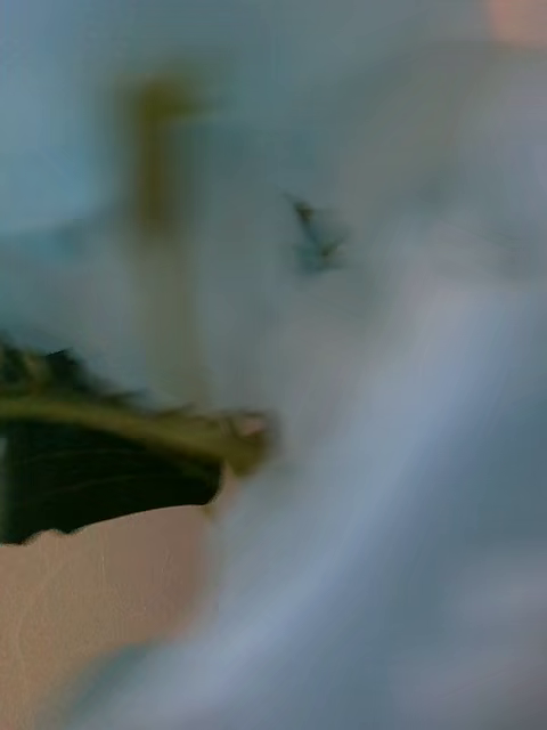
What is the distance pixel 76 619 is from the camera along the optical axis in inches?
4.04

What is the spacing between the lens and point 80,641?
0.102 metres

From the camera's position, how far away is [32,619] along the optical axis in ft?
0.338
